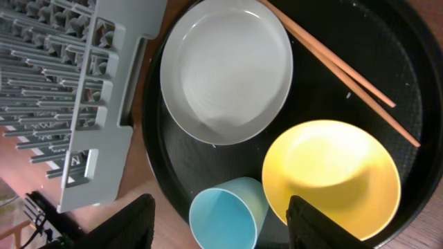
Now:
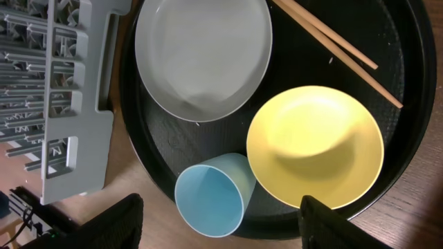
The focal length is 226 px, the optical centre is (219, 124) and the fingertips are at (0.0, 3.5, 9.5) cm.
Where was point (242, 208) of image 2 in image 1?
[255, 233]
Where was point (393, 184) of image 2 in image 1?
[410, 222]
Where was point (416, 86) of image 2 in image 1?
[434, 126]
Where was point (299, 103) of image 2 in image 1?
[316, 135]
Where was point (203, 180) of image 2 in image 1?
[217, 202]
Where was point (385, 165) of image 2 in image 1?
[402, 202]
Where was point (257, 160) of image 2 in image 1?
[271, 186]
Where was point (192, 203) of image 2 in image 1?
[206, 226]
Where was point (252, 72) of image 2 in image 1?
[271, 100]
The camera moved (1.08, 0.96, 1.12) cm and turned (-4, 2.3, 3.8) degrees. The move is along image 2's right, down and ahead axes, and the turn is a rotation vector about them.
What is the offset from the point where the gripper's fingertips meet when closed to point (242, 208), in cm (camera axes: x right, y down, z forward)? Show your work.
In image 1: (255, 233)
Lens distortion: small
Corrected for the turn = (255, 233) rotated by (4, -2.3, -3.8) degrees = (251, 211)
Shift in x = 251 - 242 = 9 px, too small to triangulate
Depth by eye ≈ 20.6 cm
Right of the camera = (x - centre x) * depth / focal length = (242 - 219) * 20.6 / 226 = 2.1 cm
Down from the camera = (y - centre y) * depth / focal length = (208 - 124) * 20.6 / 226 = 7.7 cm
From the fingertips = (right, down, depth) - fingertips = (2.1, 7.7, 20.6) - (0.0, 3.5, 9.5) = (2.1, 4.2, 11.1) cm
Between the fingers? no
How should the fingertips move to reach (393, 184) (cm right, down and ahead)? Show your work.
In image 1: (410, 222)
Lens distortion: small
Corrected for the turn = (410, 222) rotated by (4, -2.3, -3.8) degrees = (396, 189)
Shift in y = 189 - 184 = 5 px, too small to triangulate
Depth by eye ≈ 21.0 cm
Right of the camera ≈ 16.4 cm
Down from the camera ≈ 5.7 cm
From the fingertips = (right, down, depth) - fingertips = (16.4, 5.7, 21.0) - (0.0, 3.5, 9.5) = (16.4, 2.2, 11.5) cm
Between the fingers? no
